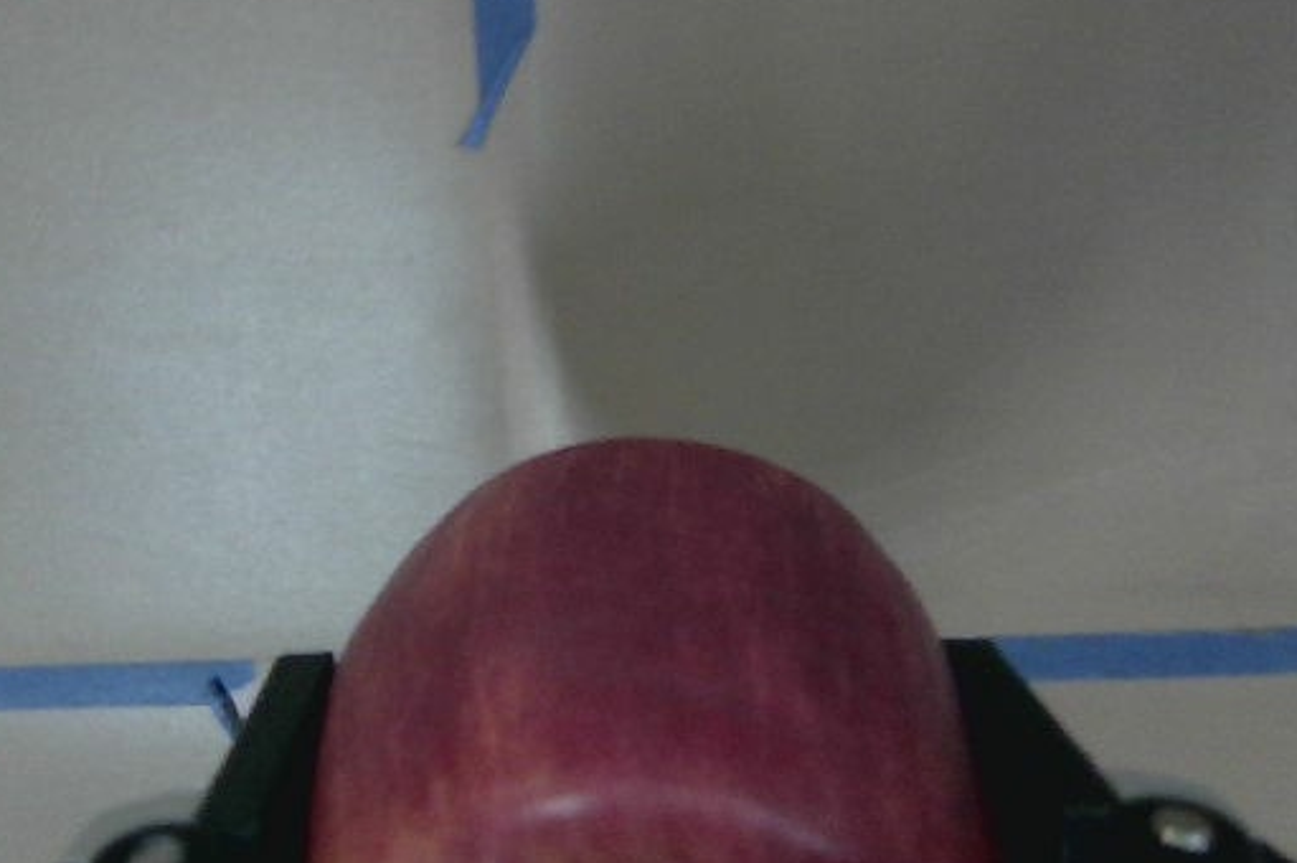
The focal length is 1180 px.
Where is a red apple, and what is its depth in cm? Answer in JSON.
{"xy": [651, 661], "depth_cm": 11.4}
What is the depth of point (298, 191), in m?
0.20
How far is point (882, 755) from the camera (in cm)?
11.3
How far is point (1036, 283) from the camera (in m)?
0.19
